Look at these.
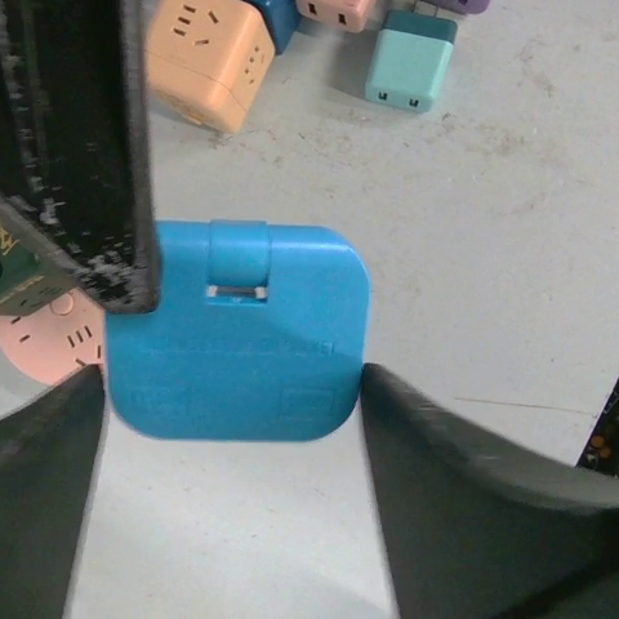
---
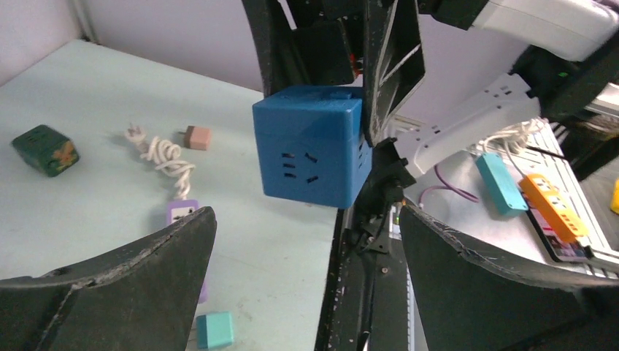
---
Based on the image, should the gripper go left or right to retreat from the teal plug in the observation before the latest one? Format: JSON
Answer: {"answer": "left"}
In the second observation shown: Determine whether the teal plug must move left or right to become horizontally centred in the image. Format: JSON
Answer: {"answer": "right"}
